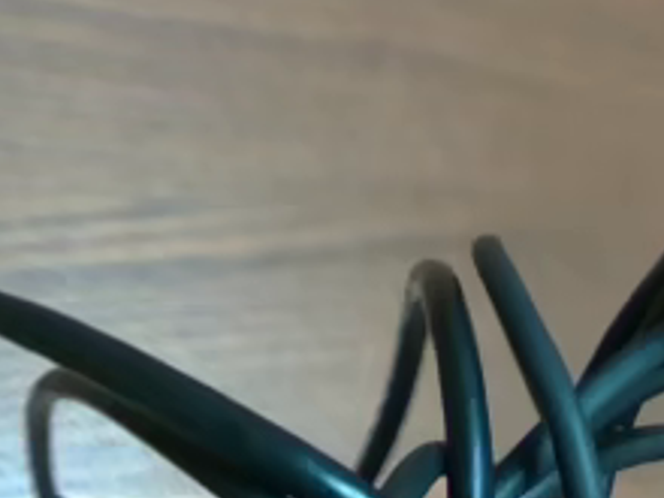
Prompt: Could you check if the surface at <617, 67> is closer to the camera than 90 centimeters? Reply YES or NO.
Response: YES

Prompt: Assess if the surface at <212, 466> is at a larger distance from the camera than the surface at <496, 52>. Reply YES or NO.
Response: NO

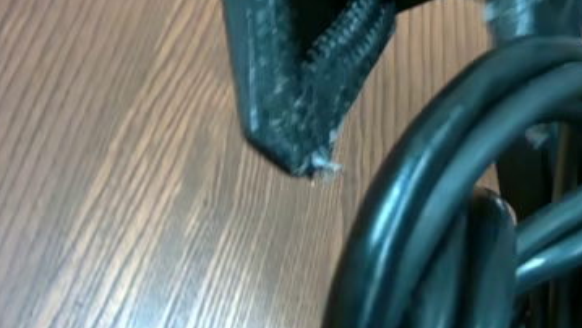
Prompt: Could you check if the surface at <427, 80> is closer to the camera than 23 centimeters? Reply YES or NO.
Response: NO

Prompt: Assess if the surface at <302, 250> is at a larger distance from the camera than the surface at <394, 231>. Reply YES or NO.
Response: YES

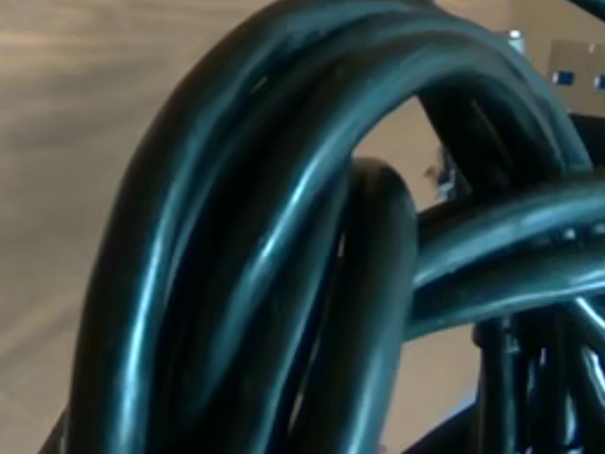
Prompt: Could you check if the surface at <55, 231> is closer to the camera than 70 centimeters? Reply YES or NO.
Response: YES

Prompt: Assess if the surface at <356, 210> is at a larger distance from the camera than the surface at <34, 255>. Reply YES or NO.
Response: NO

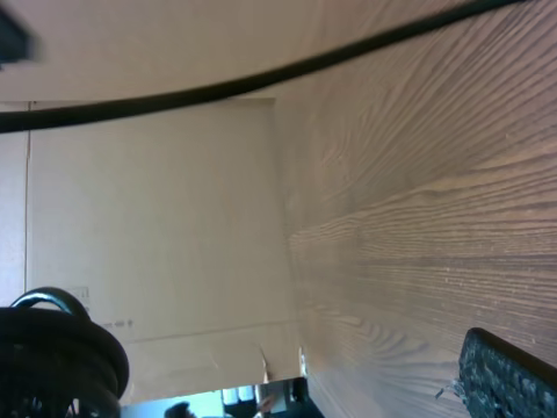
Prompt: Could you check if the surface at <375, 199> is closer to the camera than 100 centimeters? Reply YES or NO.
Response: YES

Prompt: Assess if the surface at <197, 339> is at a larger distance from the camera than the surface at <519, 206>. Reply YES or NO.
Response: YES

